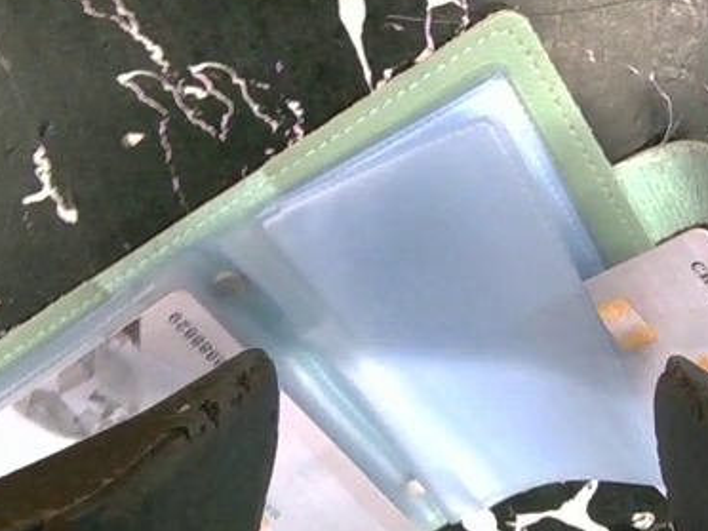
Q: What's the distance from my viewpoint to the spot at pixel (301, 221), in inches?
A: approximately 6.7 inches
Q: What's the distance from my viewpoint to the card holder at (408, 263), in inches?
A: approximately 6.9 inches
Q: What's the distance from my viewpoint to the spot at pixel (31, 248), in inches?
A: approximately 6.9 inches
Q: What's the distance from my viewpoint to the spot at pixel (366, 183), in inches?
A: approximately 6.6 inches
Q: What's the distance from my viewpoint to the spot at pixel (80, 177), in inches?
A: approximately 6.6 inches
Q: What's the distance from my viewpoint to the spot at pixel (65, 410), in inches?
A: approximately 7.2 inches
